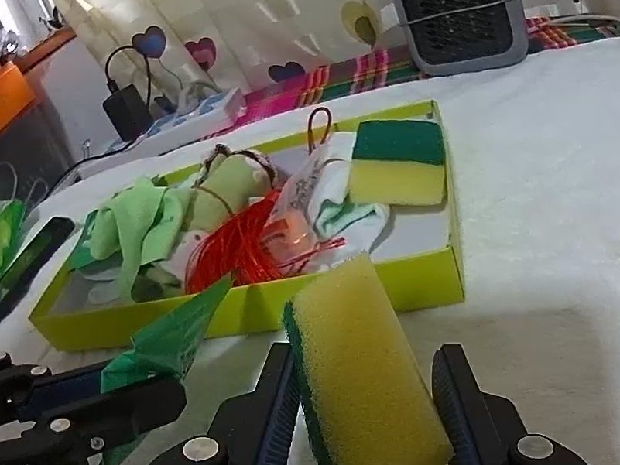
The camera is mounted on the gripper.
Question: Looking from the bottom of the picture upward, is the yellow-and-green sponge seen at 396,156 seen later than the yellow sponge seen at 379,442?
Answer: yes

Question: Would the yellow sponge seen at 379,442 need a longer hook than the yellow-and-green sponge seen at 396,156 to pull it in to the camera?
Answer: no

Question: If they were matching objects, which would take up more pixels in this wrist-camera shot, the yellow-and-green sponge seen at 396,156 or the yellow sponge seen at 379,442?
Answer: the yellow sponge

